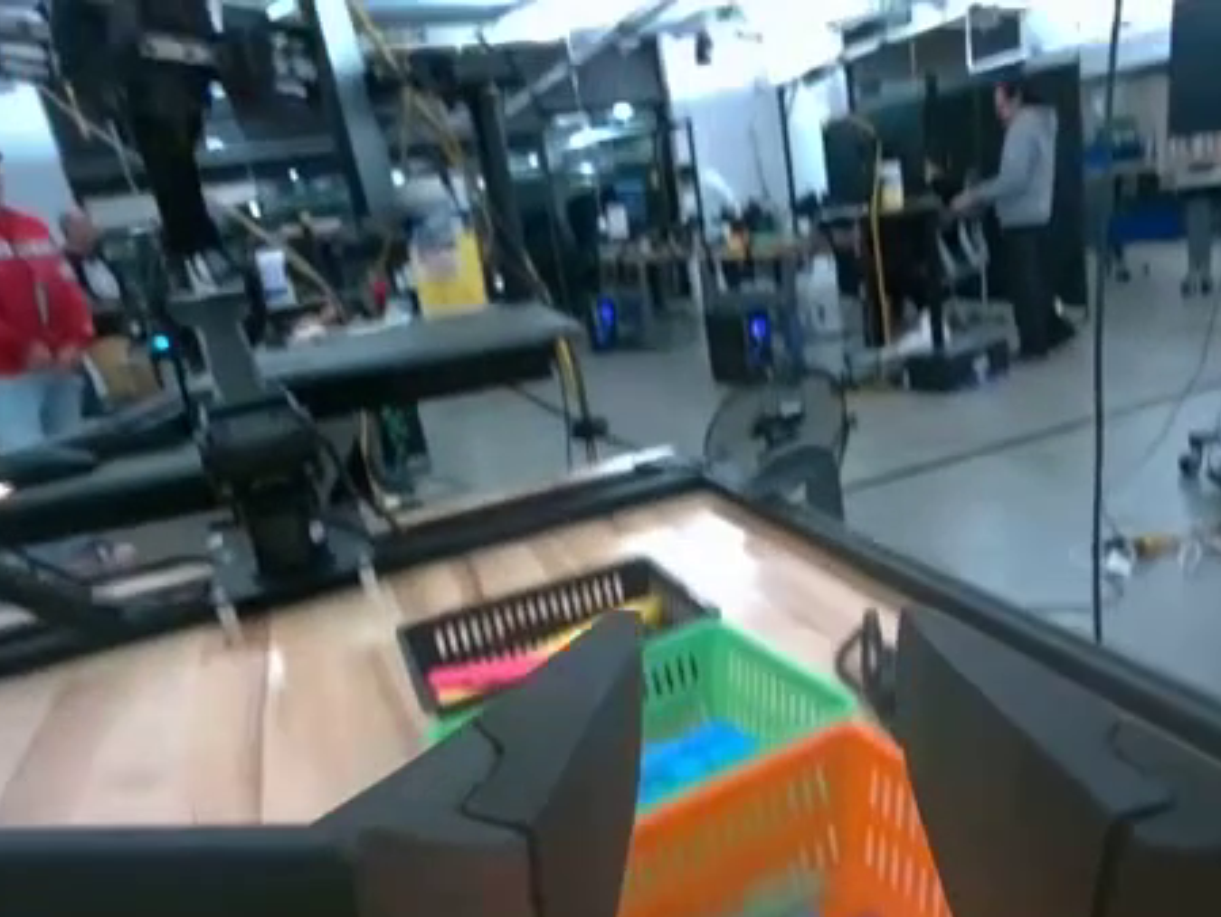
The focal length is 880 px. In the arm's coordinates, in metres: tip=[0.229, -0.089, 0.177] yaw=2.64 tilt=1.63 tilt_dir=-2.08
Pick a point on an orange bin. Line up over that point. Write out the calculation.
Orange bin: pixel (812, 812)
Where the gripper would land: below the image
Offset right in the image ≈ 0.015 m
Offset up in the image ≈ 0.192 m
Image right, in the arm's axes = (cos(yaw), sin(yaw)) = (cos(2.64), sin(2.64)) = (-0.877, 0.481)
Image up, in the arm's axes = (-sin(yaw), cos(yaw)) = (-0.481, -0.877)
Move = offset right · image right + offset up · image up = 0.015 · (-0.877, 0.481) + 0.192 · (-0.481, -0.877) = (-0.106, -0.161) m
Target = tip + move = (0.229, -0.089) + (-0.106, -0.161) = (0.123, -0.250) m
Distance to move = √((-0.106)² + (-0.161)²) = 0.193 m
Lined up to begin with (within 0.02 m)? 0.193 ≥ 0.02, so no
